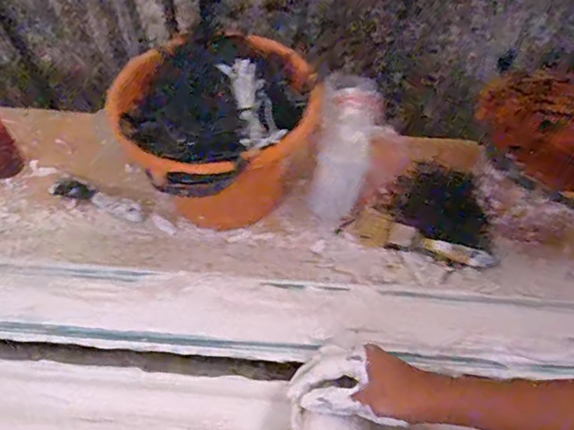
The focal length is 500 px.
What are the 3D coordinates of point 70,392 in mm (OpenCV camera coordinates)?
(-252, 207, 577)

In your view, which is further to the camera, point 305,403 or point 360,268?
point 360,268

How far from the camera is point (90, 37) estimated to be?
135.6 centimetres

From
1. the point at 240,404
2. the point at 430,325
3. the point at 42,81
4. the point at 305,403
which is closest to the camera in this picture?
the point at 305,403

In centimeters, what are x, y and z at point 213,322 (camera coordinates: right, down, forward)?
(-9.2, 13.6, 62.7)

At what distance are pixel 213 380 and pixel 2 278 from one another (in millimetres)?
316

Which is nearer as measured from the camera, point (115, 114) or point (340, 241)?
point (115, 114)

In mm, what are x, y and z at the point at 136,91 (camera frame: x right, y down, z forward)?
(-206, -169, 675)

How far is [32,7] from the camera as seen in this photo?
1.308 meters

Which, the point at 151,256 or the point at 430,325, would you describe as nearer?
the point at 430,325

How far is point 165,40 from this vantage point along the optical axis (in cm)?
129.1

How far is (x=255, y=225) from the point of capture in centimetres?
78.7

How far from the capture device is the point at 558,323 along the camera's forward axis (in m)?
0.640

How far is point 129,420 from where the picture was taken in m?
0.564

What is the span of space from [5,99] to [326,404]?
1413 millimetres

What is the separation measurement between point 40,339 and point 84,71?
3.425 ft

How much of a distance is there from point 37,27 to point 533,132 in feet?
4.257

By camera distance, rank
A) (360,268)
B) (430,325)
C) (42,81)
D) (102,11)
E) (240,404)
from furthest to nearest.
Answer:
(42,81) > (102,11) > (360,268) > (430,325) > (240,404)

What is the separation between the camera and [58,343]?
0.612m

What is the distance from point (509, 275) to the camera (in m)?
0.724

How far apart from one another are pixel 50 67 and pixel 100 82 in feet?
0.476

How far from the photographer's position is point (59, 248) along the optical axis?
75.5 cm

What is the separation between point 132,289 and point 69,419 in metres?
0.167
